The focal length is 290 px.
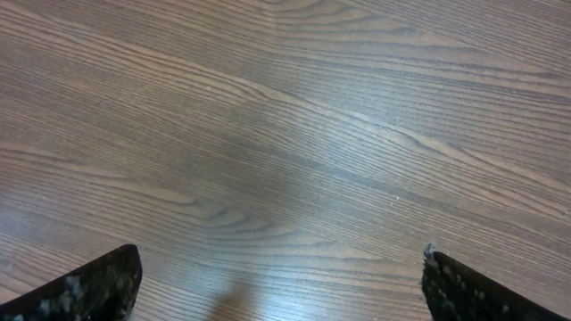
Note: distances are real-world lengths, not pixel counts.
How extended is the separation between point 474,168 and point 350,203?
16.2cm

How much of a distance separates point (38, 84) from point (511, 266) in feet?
2.12

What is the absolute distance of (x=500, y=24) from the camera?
1.145 feet

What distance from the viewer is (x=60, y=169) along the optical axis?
0.37 m

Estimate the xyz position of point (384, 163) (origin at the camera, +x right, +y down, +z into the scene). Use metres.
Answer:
(0.123, 0.003, 0.363)

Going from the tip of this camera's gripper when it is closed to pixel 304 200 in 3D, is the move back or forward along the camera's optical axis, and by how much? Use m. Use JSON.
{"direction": "forward", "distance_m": 0.272}

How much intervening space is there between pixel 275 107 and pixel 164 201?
185 millimetres

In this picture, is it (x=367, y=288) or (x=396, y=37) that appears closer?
(x=396, y=37)

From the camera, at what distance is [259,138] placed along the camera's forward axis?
0.36 meters

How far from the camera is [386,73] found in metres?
0.35

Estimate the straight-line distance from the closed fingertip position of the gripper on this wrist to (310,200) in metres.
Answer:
0.27

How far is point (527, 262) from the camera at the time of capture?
14.53 inches

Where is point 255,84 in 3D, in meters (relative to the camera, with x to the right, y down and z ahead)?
(-0.038, -0.095, 0.358)

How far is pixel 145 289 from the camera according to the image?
379 mm

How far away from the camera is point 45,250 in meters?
0.38

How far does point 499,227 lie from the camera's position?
366mm

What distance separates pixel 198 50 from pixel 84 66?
146 millimetres

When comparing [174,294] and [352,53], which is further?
[174,294]

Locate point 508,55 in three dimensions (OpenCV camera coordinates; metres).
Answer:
(0.272, -0.129, 0.351)

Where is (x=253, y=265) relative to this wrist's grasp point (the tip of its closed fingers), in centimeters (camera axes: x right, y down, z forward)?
(-4.1, 10.1, 27.9)

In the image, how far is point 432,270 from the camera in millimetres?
91

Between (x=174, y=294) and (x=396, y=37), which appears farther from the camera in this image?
(x=174, y=294)

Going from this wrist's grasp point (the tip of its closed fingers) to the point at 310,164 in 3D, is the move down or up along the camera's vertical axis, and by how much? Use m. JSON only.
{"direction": "up", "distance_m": 0.029}

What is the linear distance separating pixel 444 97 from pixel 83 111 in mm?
453

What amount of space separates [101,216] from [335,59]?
35.9 centimetres
